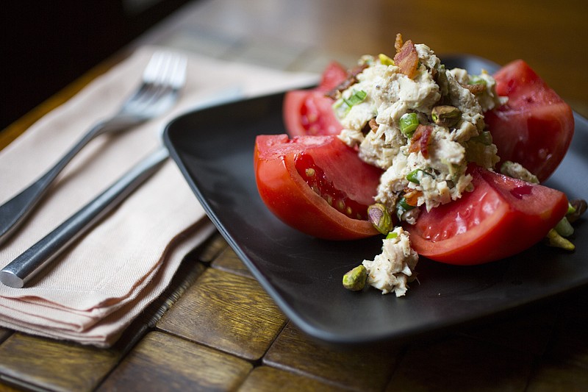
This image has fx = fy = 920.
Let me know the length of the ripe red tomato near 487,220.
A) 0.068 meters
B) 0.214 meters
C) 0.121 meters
A
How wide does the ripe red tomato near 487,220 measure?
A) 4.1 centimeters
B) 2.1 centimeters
A
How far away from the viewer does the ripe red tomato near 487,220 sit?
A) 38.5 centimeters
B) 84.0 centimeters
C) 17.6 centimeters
A
